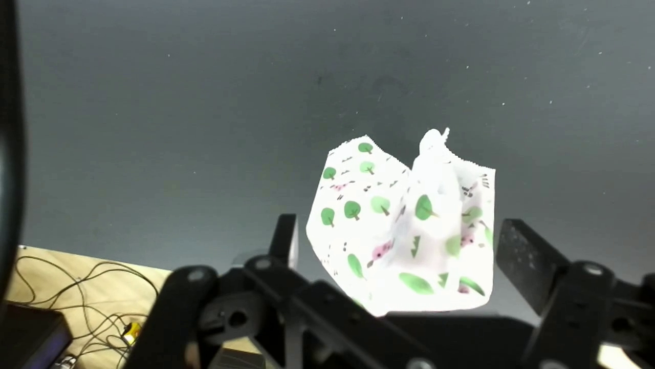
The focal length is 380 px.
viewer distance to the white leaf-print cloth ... 21.6 cm
